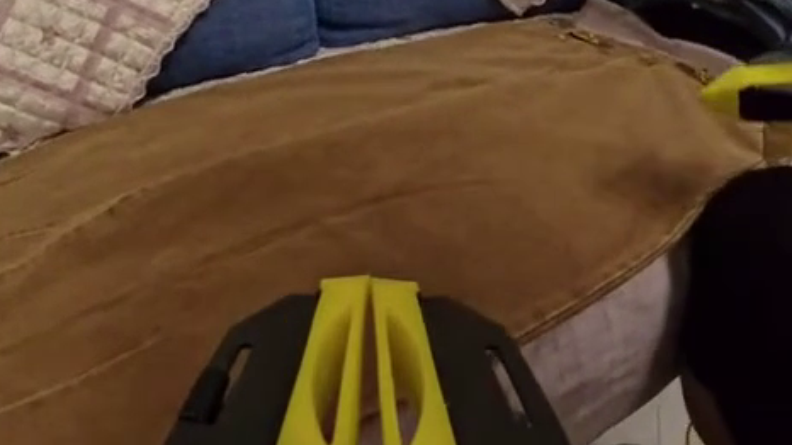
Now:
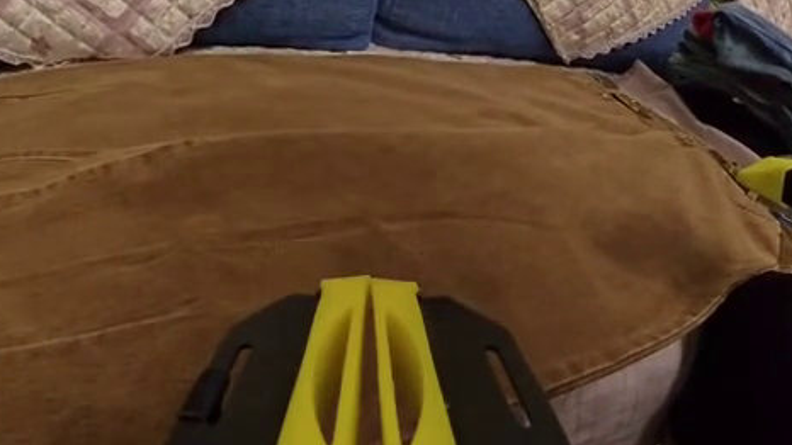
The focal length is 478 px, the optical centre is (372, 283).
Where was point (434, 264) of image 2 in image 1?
[386, 245]
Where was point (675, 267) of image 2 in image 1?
[645, 189]
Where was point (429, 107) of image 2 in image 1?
[374, 95]
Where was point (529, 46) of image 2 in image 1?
[476, 8]
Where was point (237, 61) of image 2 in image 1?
[192, 100]
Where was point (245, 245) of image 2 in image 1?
[205, 268]
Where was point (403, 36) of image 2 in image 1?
[350, 32]
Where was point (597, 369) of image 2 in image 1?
[565, 309]
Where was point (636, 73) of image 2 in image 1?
[592, 7]
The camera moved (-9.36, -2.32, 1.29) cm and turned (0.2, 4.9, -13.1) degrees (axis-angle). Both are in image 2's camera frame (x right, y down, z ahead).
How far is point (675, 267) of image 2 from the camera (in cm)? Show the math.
In image 1: (645, 189)
Lens distortion: too large to triangulate
Depth ≈ 61.2 cm
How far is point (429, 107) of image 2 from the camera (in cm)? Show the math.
In image 1: (374, 95)
Lens distortion: too large to triangulate
Depth ≈ 84.0 cm
